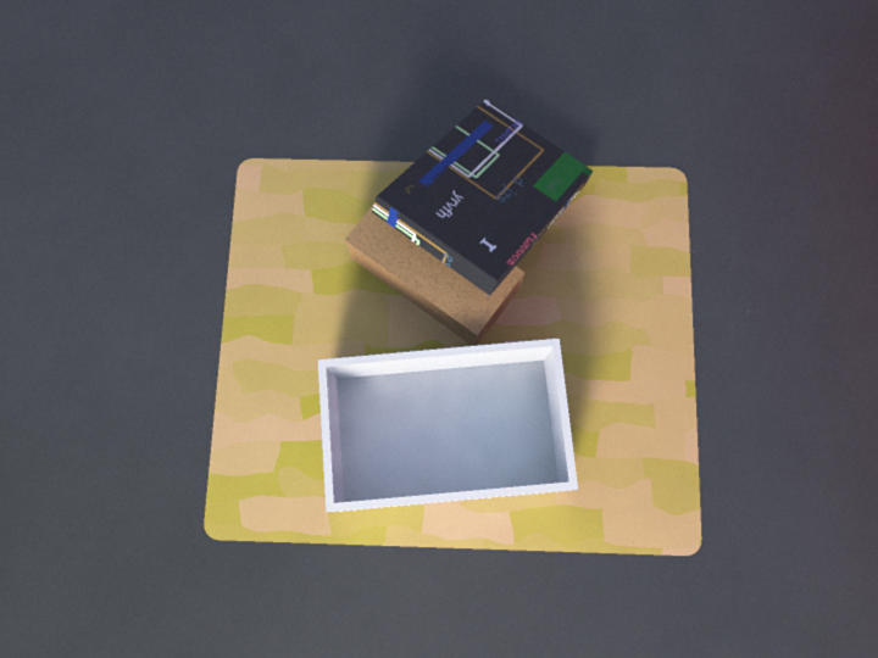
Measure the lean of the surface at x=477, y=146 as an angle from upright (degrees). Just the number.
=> 65
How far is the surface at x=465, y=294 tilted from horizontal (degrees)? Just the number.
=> 0
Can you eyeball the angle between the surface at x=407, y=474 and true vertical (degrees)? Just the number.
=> 90
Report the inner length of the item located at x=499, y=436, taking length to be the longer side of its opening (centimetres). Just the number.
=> 11.4
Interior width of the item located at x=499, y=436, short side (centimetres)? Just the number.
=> 6.7
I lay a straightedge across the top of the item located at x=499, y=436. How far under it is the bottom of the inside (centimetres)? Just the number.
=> 3.8
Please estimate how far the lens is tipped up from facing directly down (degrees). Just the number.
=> 13
